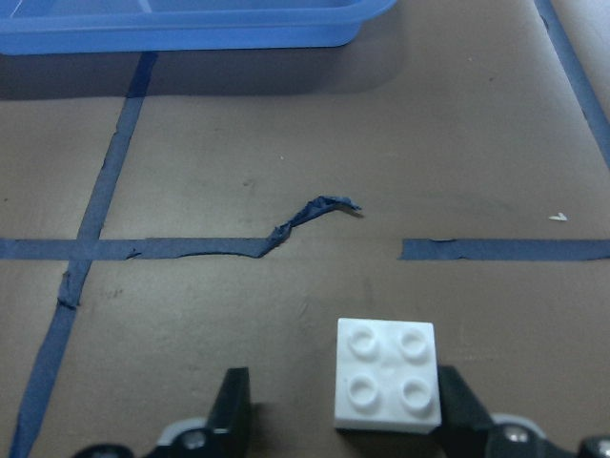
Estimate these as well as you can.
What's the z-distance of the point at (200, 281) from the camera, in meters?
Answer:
about 0.181 meters
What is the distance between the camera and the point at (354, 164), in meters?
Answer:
about 0.211 meters
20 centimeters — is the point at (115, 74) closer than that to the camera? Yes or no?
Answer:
no
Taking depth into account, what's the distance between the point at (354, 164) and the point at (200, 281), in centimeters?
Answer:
about 8.9 centimeters
